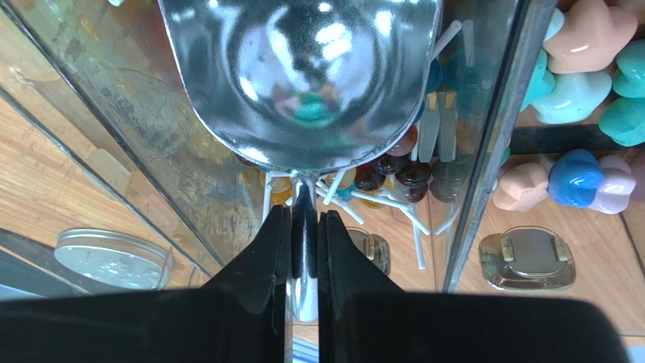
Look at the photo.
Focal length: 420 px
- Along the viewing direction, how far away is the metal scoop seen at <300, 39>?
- Roughly 102 mm
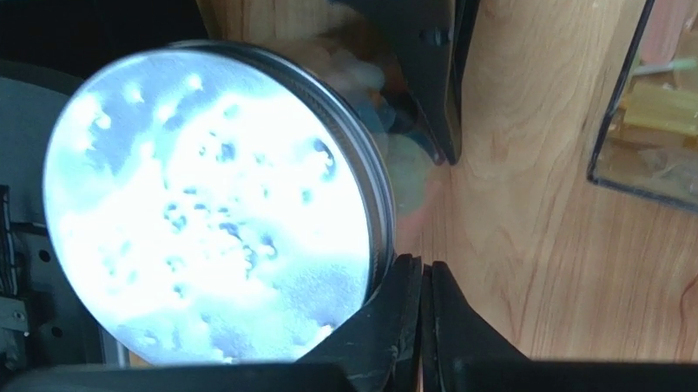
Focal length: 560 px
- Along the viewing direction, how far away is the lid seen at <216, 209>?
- Roughly 135 mm
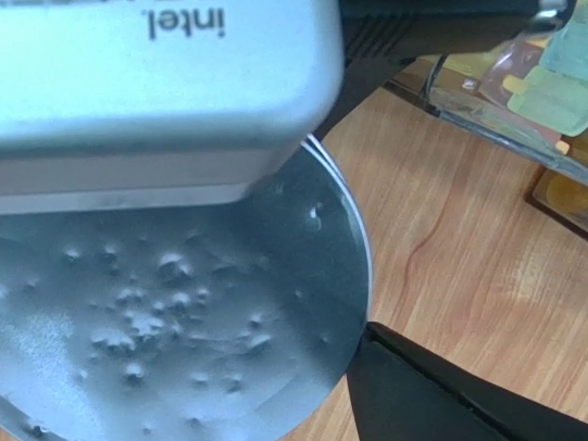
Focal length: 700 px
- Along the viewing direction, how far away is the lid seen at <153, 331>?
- Roughly 129 mm
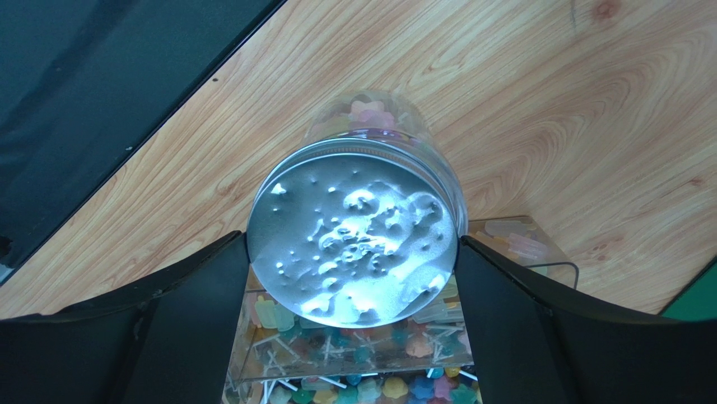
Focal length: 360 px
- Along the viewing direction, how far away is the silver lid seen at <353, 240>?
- Roughly 133 mm
